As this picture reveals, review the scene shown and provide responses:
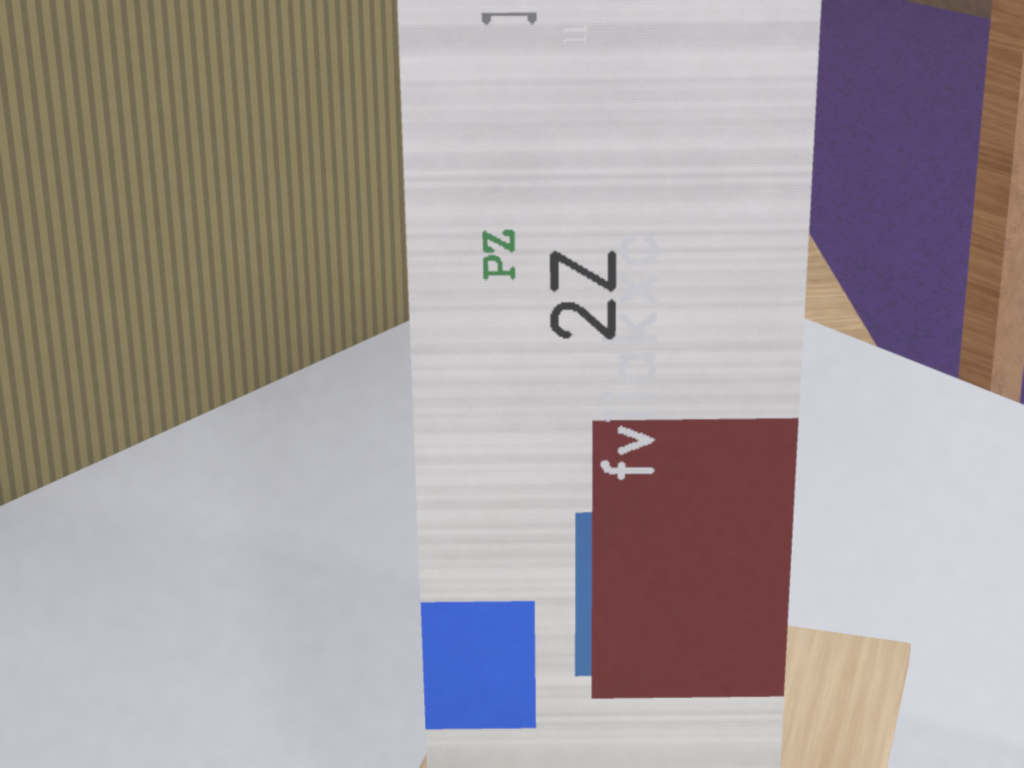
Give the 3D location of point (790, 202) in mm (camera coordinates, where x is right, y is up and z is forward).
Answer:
(51, 33, 424)

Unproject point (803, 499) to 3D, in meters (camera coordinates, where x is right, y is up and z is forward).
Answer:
(0.153, -0.061, 1.222)

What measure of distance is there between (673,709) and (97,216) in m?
0.786

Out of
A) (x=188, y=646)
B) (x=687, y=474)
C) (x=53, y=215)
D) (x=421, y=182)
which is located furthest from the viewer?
(x=53, y=215)

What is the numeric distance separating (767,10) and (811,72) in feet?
0.047

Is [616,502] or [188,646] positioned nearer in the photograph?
[616,502]

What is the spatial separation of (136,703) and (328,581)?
12.9 cm

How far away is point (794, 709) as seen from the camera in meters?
0.560

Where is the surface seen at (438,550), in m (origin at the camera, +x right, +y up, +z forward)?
(-0.015, -0.033, 0.460)

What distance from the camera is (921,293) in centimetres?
354.7

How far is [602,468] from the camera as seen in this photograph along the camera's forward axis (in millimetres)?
451

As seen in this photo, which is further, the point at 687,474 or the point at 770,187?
the point at 687,474

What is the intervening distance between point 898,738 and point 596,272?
656mm

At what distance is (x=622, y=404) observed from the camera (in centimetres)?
44.5

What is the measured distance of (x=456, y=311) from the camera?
43.5 centimetres

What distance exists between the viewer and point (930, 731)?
1046 mm

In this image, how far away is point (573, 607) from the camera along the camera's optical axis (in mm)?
467

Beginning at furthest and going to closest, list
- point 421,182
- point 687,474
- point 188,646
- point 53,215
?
point 53,215 > point 188,646 > point 687,474 > point 421,182

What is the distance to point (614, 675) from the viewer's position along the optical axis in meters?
0.475

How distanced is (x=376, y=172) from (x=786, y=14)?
0.949 m

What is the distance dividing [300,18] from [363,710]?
403 millimetres

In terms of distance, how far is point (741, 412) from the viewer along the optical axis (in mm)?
445
